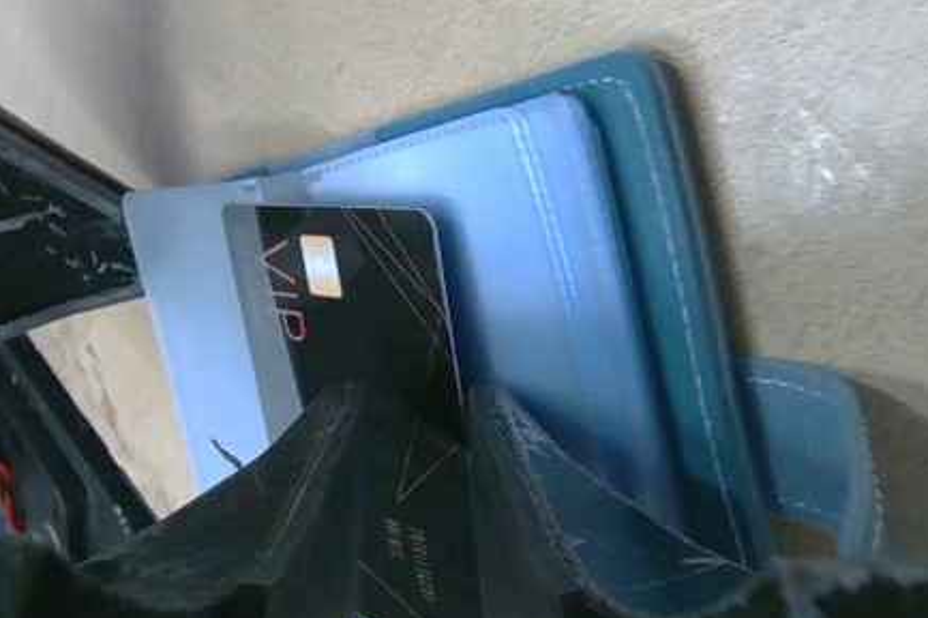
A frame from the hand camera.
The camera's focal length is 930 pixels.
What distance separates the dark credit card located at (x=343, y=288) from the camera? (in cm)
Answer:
~16.3 cm
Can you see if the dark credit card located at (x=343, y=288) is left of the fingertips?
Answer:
Yes
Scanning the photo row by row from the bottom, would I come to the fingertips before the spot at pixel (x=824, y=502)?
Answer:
No
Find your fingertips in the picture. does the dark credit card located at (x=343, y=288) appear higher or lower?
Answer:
Higher
